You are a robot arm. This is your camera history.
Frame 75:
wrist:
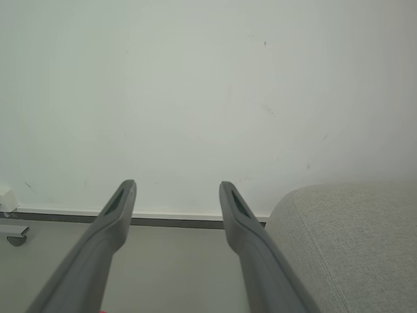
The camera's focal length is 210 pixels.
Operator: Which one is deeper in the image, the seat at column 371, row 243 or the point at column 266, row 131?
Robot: point at column 266, row 131
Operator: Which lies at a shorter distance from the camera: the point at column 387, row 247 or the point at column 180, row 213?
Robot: point at column 387, row 247
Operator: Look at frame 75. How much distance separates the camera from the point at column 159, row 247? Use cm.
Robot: 71.3
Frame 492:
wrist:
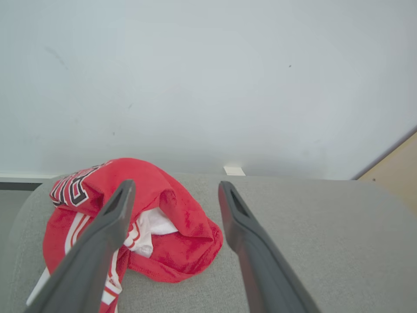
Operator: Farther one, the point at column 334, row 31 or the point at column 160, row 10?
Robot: point at column 334, row 31
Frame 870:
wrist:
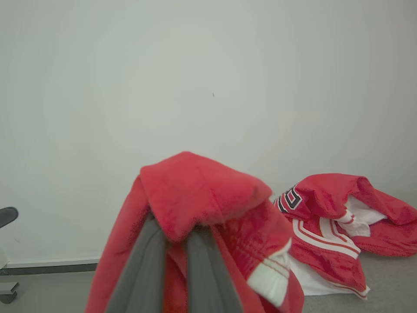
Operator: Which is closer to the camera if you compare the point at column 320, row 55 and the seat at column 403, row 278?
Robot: seat at column 403, row 278
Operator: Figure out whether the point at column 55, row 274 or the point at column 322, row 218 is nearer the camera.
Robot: point at column 322, row 218
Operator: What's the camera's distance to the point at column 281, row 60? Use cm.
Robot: 59.6
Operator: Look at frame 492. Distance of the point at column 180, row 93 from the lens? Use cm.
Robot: 46.6
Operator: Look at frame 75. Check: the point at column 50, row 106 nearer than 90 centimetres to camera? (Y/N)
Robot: Y
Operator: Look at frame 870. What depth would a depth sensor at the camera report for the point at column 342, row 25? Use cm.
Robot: 57.5
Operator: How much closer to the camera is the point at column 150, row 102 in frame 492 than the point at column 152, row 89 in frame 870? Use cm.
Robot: 14.9
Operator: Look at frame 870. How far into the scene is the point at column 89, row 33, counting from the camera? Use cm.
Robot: 55.8
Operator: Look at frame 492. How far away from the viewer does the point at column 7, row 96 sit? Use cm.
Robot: 36.1
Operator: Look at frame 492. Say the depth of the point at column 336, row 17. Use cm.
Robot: 46.4
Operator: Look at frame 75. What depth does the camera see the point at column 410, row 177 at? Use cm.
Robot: 66.8
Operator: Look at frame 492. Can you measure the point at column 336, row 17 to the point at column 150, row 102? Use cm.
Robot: 41.1
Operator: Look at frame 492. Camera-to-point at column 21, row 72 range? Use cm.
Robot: 34.6
